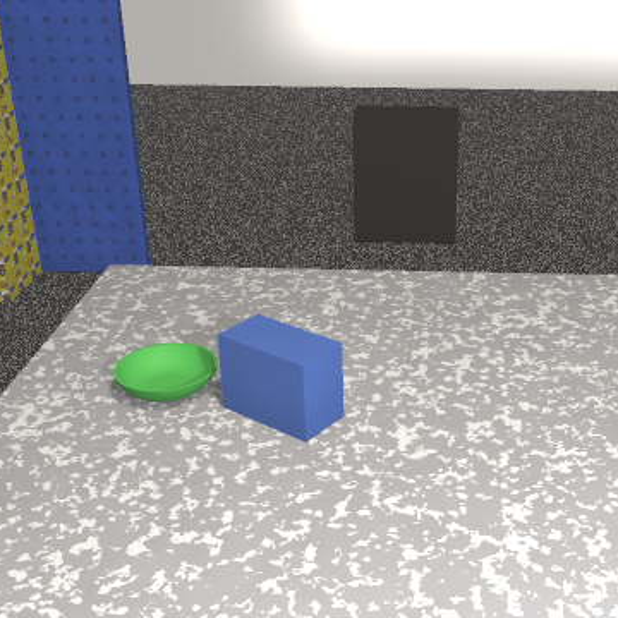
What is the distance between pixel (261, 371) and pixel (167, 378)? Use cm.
roughly 14.5 cm
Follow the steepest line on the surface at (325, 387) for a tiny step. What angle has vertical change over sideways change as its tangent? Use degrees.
roughly 90 deg
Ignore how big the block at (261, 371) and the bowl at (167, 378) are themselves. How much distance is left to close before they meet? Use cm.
roughly 2.0 cm
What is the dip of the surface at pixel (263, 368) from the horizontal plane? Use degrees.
roughly 90 deg
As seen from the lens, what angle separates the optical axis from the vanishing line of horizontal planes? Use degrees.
roughly 25 deg
